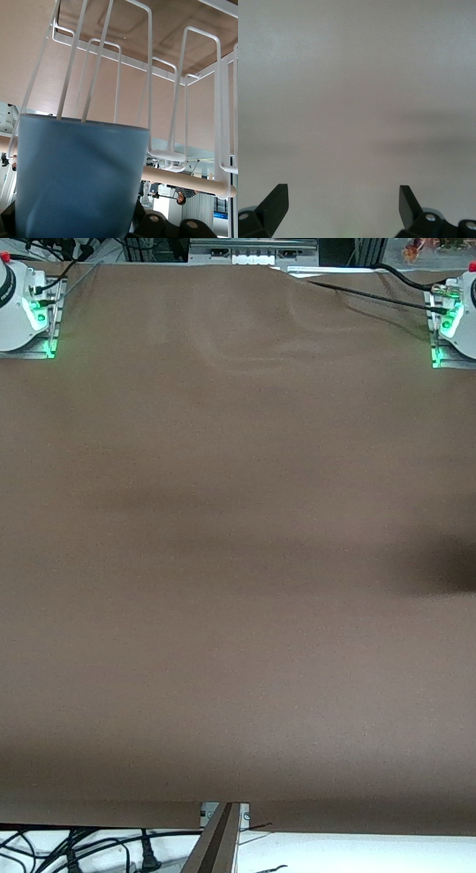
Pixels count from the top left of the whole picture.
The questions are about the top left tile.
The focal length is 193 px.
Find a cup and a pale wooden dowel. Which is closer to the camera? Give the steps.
Cup: at (80, 179), depth ≈ 8.6 cm
Pale wooden dowel: at (189, 181), depth ≈ 19.2 cm
Depths: 8.6 < 19.2
Answer: cup
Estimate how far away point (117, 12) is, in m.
0.214
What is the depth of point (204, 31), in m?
0.210
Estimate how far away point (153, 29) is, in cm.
22.8
